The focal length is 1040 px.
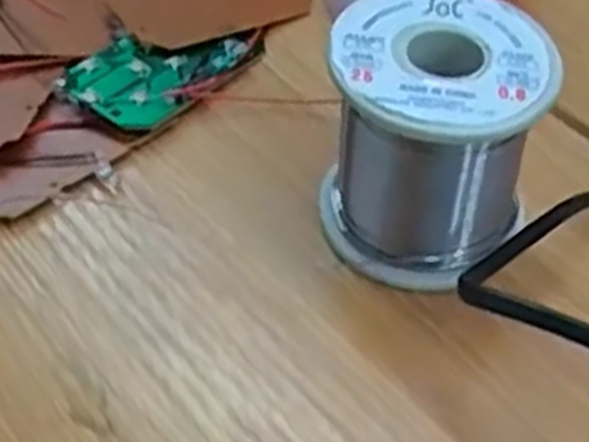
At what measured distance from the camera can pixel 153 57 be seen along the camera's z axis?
359mm

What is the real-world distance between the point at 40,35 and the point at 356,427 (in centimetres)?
19.6

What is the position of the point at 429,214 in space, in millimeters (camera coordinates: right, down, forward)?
(38, -2, 292)

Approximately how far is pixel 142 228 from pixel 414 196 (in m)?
0.085

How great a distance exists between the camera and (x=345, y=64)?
0.271m

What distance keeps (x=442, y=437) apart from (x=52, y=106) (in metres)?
0.169

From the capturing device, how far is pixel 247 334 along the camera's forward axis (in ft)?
0.947

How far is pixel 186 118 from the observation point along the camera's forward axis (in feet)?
1.140

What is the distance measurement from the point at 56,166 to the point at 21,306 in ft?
0.176

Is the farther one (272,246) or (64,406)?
(272,246)

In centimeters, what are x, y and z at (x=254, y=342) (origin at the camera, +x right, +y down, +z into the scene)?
(-1.1, 3.3, 28.7)

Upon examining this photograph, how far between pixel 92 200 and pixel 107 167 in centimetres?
1.3

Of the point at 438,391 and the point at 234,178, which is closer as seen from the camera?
the point at 438,391

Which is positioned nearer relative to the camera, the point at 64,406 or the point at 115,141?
the point at 64,406

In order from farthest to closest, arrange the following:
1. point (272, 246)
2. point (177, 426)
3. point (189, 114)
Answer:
point (189, 114) → point (272, 246) → point (177, 426)

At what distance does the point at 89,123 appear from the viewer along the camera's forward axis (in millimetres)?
341

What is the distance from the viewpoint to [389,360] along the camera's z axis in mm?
287

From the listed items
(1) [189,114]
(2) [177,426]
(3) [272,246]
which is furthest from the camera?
(1) [189,114]

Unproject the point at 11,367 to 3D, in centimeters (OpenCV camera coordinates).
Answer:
(-7.5, 3.9, 28.4)

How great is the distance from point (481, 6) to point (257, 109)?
9.4 cm

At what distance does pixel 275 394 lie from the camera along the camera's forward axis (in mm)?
275

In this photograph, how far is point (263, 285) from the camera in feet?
0.984

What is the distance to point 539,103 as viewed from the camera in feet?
0.870
